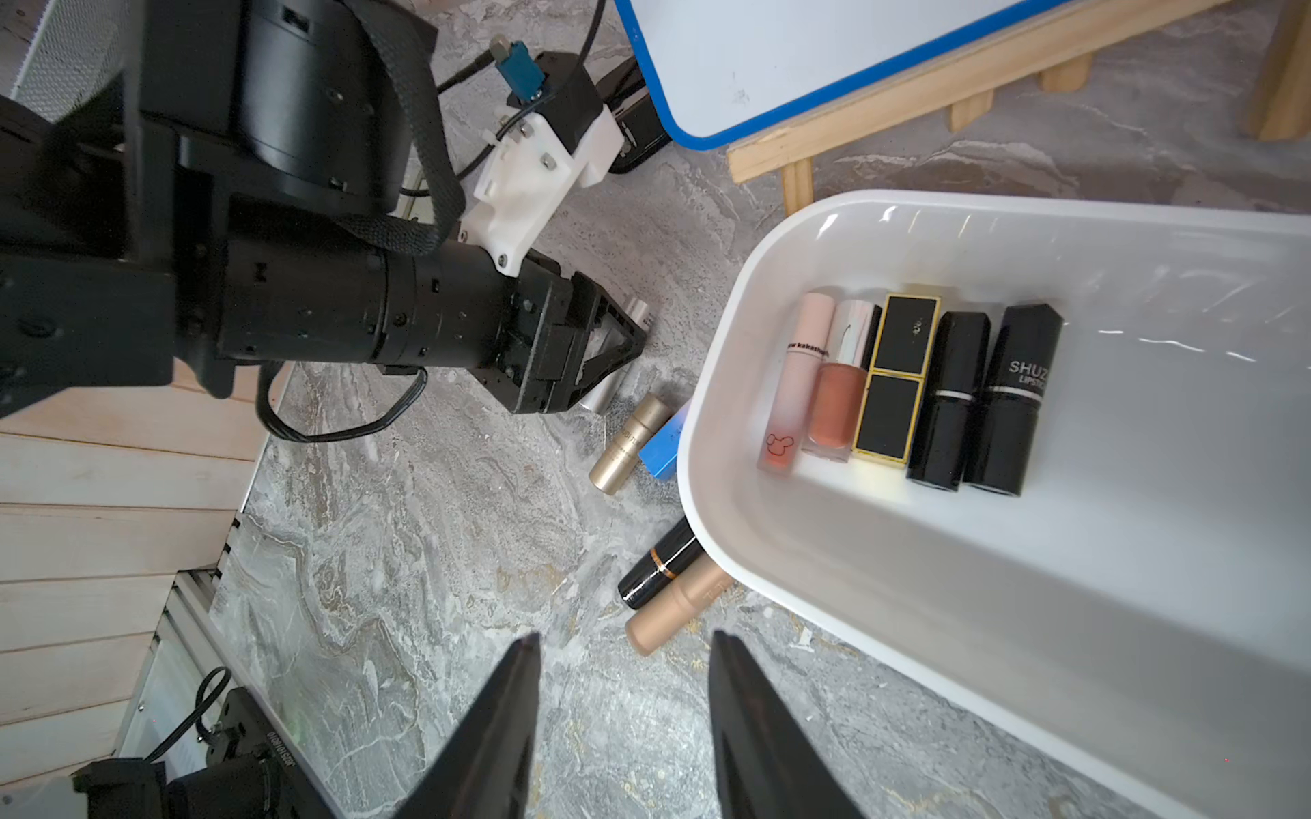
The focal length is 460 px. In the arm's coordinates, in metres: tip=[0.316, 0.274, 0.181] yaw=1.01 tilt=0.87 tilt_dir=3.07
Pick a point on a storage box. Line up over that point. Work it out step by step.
Storage box: pixel (994, 623)
Spot straight below the gripper: (798, 597)
Offset right in the picture ≈ 0.080 m
Offset up in the picture ≈ -0.005 m
Picture right, in the arm's axes = (cos(yaw), sin(yaw)) = (cos(1.01), sin(1.01)) = (0.532, 0.847)
Picture up, in the arm's axes = (-sin(yaw), cos(yaw)) = (-0.847, 0.532)
Move = offset right × picture right + offset up × picture up = 0.080 × (0.532, 0.847) + (-0.005) × (-0.847, 0.532) = (0.047, 0.065) m
Target = tip + move = (0.316, 0.274) + (0.047, 0.065) = (0.363, 0.339) m
Length of the move = √(0.047² + 0.065²) = 0.080 m
Lined up to begin with (within 0.02 m)? 0.080 ≥ 0.02, so no
